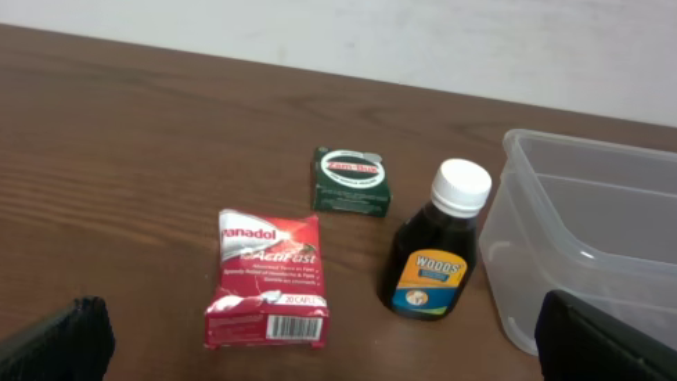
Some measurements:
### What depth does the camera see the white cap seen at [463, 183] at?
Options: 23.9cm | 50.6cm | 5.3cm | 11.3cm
23.9cm

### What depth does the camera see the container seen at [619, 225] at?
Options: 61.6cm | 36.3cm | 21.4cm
36.3cm

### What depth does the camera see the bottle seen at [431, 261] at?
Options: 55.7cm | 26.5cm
26.5cm

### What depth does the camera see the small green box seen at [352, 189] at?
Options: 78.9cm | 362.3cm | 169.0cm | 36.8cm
36.8cm

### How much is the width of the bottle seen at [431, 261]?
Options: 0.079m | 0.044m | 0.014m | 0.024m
0.044m

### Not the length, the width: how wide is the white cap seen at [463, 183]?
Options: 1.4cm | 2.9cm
2.9cm

